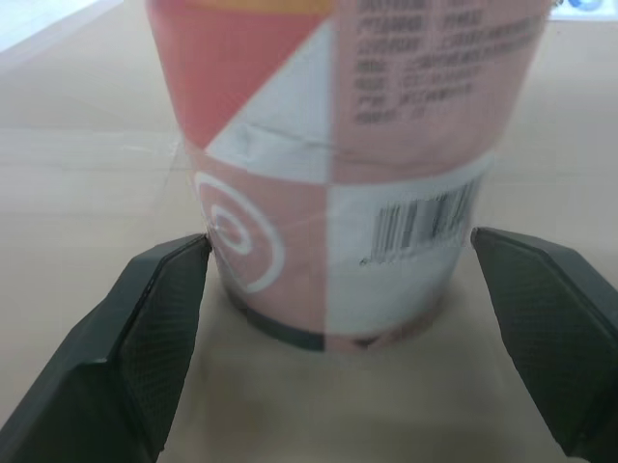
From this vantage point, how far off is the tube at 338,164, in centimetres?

6.3 centimetres

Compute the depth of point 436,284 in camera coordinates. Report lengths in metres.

0.089 metres

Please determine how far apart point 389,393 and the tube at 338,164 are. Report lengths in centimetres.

5.6 centimetres

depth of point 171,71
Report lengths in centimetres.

6.5 centimetres

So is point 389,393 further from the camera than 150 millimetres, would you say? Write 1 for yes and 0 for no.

0

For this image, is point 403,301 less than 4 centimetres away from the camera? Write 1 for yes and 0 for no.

0

